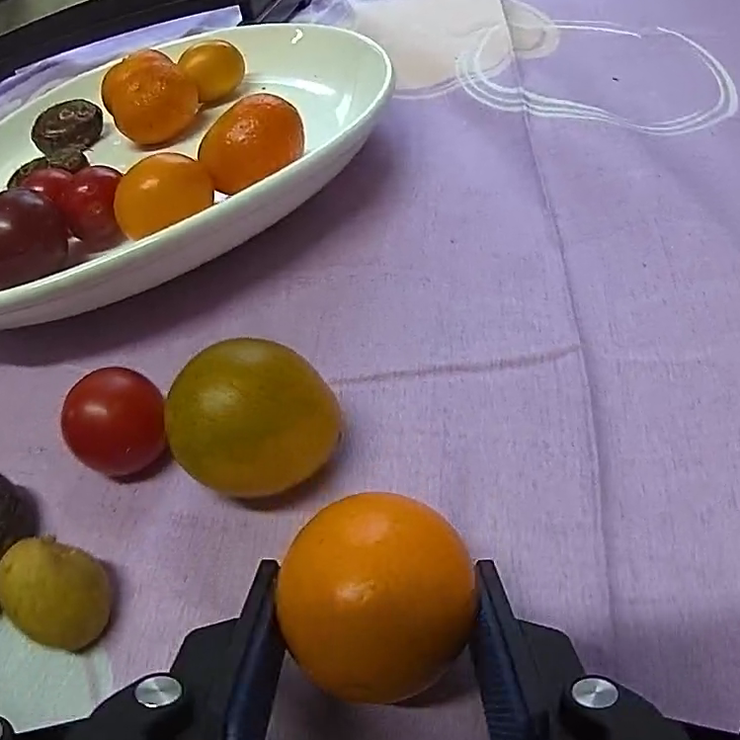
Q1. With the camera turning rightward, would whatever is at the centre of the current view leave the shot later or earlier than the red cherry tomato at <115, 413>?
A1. later

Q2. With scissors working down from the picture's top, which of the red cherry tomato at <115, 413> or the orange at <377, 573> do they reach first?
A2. the red cherry tomato

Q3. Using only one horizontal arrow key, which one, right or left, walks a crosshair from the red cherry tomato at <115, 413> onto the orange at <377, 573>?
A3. right

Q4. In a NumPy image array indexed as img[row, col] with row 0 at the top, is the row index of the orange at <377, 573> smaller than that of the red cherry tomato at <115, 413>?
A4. no

